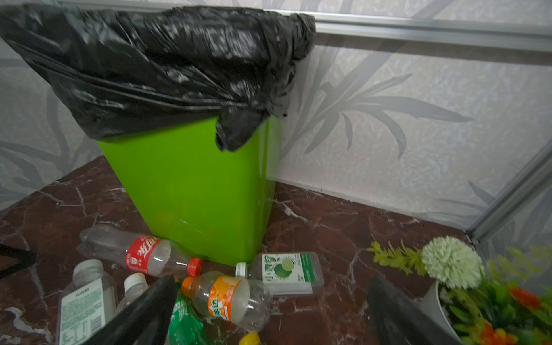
If the gripper moves right in the camera's view, relative to the orange-label bottle at [221, 295] is it heading toward it or away from it? -> Away from it.
Relative to the orange-label bottle at [221, 295], does the gripper go away from or toward it when sliding slightly left in the camera's view? -> Toward.
After a vertical cut through the gripper's center, which piece, right or left, should I keep to get rid of the lime-picture bottle at [290, 272]? -> Left.
